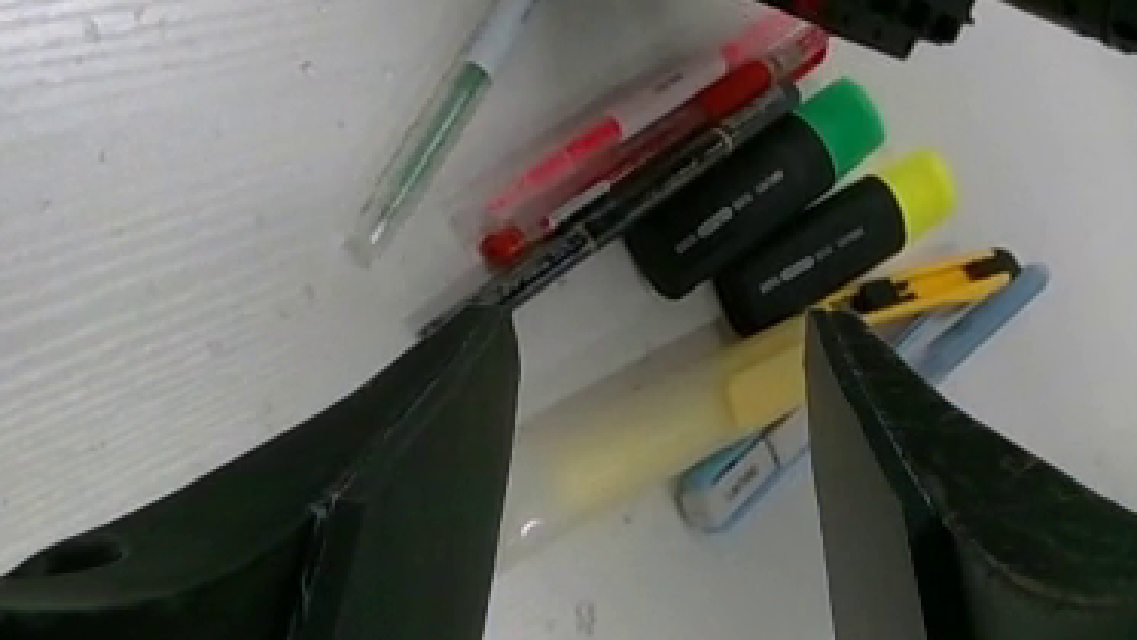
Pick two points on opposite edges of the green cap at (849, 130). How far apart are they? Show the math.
Physical size ≈ 2.5 cm
Edges: (823, 92), (868, 158)
Size in the image = √((868 - 823)² + (158 - 92)²) = 80 px
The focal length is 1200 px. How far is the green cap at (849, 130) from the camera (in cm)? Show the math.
Distance from the camera = focal length × physical size / size in the image = 1200 × 2.5 / 80 = 37.5 cm
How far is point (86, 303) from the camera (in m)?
0.227
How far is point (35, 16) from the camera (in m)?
0.229
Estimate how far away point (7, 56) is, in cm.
22.4
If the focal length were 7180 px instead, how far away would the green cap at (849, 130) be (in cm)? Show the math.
Distance from the camera = focal length × physical size / size in the image = 7180 × 2.5 / 80 = 224.4 cm
